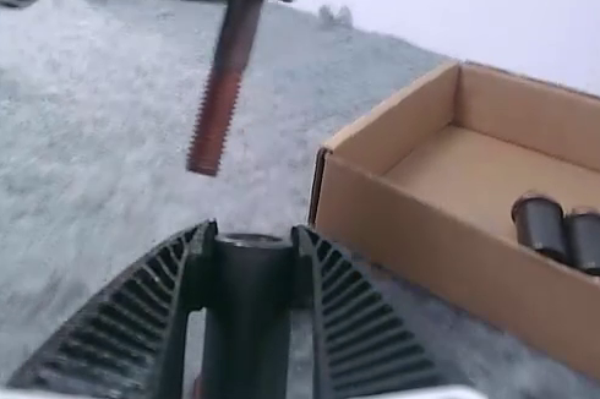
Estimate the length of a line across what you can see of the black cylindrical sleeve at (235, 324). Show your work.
True size ≈ 1.8 cm
Endpoints: (206, 322), (290, 329)
Apparent size = sqrt((290 - 206)^2 + (329 - 322)^2) = 84 px
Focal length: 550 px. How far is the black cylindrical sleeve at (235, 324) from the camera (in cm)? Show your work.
Depth = focal length * true size / apparent size = 550 * 1.8 / 84 = 11.8 cm
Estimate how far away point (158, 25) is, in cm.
48.6
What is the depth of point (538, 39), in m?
0.43
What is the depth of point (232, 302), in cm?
11.7
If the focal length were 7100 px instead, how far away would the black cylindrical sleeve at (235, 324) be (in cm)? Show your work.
Depth = focal length * true size / apparent size = 7100 * 1.8 / 84 = 152.1 cm
